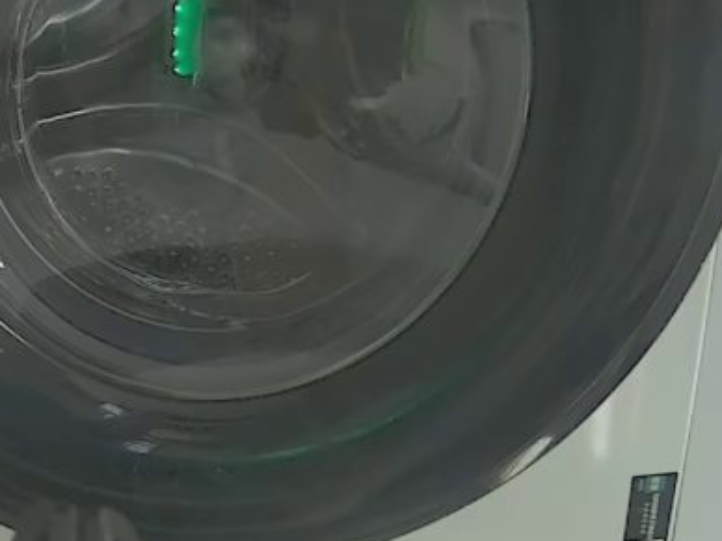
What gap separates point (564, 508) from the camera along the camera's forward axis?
0.589m

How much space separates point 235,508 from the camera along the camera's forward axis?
0.473m

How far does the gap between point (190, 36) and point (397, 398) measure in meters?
0.212

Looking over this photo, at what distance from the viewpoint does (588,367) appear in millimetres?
494

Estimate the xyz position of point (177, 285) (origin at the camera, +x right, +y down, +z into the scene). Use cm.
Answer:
(-9.9, 0.6, 50.8)

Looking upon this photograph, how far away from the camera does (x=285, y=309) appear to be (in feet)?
1.670

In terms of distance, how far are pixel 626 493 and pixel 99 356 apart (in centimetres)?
32.7

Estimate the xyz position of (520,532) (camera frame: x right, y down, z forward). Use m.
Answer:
(0.098, 0.162, 0.587)

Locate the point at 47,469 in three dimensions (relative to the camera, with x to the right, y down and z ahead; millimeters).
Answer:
(-170, 108, 480)

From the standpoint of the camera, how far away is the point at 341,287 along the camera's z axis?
0.509 meters

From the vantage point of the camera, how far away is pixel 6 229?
18.92 inches

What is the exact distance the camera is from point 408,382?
0.484m

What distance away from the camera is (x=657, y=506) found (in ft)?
1.974

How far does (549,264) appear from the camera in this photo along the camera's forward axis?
0.480 m
